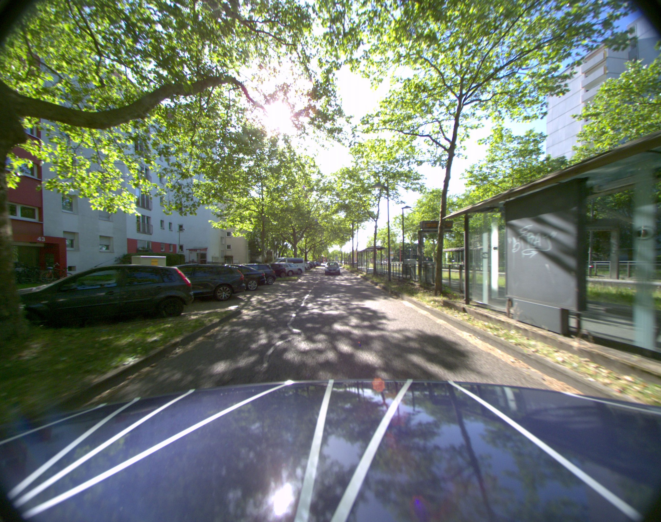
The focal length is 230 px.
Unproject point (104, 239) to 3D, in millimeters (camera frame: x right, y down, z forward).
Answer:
(-19783, -2062, 20210)

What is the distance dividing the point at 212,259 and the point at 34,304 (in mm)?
29476

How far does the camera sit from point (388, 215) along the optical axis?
14.3 m

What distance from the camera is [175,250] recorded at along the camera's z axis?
30.7 meters

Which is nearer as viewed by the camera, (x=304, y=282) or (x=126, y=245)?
(x=304, y=282)

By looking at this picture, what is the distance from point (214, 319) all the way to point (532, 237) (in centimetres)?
742

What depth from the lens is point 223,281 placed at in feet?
30.3

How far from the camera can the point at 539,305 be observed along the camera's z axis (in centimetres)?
374

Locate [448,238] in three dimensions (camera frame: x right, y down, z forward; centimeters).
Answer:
(3362, -726, 6711)

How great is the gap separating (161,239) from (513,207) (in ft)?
110

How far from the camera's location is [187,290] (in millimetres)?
6672

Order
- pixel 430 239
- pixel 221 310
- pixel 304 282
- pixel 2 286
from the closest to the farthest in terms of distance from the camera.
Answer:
1. pixel 2 286
2. pixel 221 310
3. pixel 304 282
4. pixel 430 239

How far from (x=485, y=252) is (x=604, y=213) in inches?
1173

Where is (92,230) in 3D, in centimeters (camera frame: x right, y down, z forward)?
(-1945, -270, 1884)

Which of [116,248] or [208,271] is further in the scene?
[116,248]

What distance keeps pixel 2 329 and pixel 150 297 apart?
8.31 ft

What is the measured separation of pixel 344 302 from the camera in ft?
30.9

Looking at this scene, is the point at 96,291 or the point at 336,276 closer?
the point at 96,291

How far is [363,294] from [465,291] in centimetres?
602

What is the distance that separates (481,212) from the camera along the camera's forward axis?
4.96m

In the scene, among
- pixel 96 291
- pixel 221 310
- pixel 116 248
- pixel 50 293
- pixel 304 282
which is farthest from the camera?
pixel 116 248

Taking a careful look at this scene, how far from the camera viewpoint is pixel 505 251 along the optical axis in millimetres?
4419

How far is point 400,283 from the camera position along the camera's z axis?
13.8 metres
